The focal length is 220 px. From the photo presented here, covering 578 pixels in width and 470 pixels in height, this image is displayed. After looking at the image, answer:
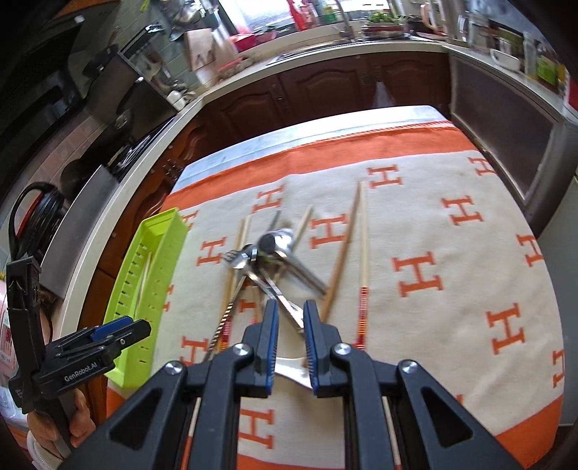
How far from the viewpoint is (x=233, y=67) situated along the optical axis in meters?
0.86

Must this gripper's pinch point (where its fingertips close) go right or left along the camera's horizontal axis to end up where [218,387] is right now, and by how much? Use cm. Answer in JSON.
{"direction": "left", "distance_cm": 2.4}

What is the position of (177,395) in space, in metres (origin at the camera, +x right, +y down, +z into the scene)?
(-0.037, 0.049, 0.054)

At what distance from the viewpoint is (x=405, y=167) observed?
272mm

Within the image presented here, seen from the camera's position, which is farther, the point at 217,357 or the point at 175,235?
the point at 175,235

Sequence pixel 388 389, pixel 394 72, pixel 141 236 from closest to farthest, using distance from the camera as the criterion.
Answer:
1. pixel 388 389
2. pixel 141 236
3. pixel 394 72

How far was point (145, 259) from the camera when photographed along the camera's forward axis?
1.199 ft

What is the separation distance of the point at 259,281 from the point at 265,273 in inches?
0.52

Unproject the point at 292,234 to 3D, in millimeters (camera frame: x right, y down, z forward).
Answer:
(4, -19, 275)

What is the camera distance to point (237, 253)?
27.0cm

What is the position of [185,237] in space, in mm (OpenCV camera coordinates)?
(-182, -21, 355)

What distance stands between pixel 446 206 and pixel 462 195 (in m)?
0.04

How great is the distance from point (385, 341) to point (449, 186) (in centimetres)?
21.7

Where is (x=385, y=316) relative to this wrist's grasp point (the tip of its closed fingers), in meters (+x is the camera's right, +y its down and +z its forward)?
(0.087, 0.025, 0.056)

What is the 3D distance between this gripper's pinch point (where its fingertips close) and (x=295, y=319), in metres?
0.09

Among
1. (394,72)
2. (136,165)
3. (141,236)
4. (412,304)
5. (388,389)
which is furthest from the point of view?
(394,72)

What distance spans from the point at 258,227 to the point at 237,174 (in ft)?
0.54

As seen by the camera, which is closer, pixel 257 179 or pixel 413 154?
pixel 413 154

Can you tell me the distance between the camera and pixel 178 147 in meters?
0.65

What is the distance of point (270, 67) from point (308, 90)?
18.9 centimetres

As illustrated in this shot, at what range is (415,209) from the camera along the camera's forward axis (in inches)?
9.10

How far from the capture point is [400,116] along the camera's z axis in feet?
1.15

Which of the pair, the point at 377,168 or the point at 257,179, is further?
the point at 257,179

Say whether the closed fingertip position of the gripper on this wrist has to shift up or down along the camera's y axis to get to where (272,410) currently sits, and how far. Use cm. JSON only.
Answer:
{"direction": "down", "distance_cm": 11.6}

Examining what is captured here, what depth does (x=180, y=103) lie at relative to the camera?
2.465 ft

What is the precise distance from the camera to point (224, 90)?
2.393 ft

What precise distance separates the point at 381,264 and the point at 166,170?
682mm
